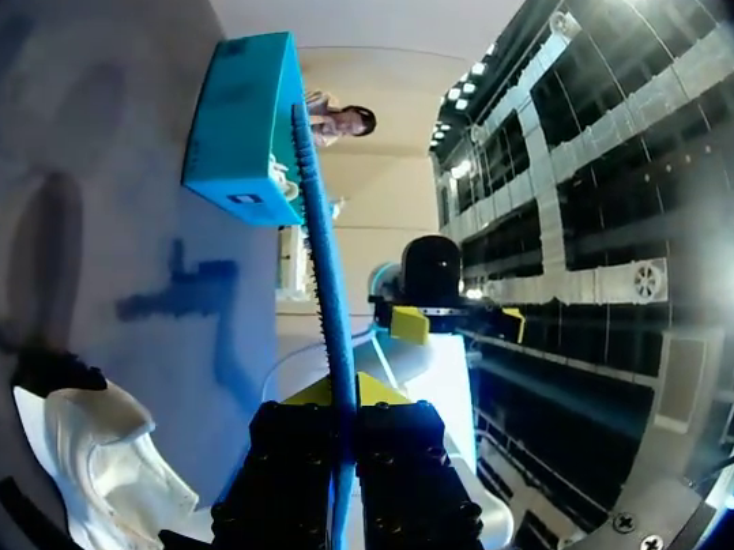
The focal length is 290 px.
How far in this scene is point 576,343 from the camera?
3502mm

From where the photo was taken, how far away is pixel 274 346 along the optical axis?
0.987m

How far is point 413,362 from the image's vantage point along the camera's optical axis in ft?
1.503

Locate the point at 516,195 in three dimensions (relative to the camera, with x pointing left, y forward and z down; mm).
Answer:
(-2867, 4801, -1474)

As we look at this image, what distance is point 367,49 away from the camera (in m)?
1.434

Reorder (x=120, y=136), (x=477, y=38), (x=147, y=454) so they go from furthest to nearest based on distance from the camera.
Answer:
(x=477, y=38), (x=120, y=136), (x=147, y=454)

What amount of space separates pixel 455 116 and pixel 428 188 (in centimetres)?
442.4

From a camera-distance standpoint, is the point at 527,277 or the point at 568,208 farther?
the point at 527,277

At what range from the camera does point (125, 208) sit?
8.94 inches

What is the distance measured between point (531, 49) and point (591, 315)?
15.738 feet

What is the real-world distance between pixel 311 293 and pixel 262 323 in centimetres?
146.7

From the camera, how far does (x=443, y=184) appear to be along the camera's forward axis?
6896 mm

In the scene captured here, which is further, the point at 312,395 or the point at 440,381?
the point at 440,381

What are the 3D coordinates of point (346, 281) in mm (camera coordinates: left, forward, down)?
(172, 2427, 52)

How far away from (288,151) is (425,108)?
2050mm

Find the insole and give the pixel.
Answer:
(324,259)

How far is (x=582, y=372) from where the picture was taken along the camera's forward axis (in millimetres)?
3278

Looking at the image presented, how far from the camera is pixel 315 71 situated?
169.1 centimetres
